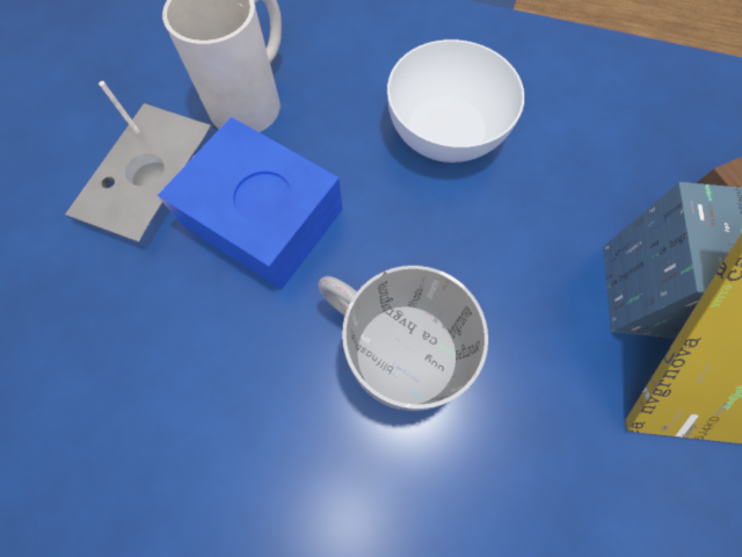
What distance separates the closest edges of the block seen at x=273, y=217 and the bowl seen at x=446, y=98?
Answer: Around 7.1 cm.
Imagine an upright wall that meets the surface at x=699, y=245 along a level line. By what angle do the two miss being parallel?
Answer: Around 90°.
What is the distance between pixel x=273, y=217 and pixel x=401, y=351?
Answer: Around 13.9 cm.
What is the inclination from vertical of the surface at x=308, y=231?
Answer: Around 0°.
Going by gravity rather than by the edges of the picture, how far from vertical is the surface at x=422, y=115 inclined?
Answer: Around 90°.
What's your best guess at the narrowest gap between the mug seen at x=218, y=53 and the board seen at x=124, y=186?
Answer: Around 0.7 cm.
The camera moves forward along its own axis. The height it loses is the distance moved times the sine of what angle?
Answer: Around 69°.
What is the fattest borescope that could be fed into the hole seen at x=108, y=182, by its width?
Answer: Around 1.2 cm.
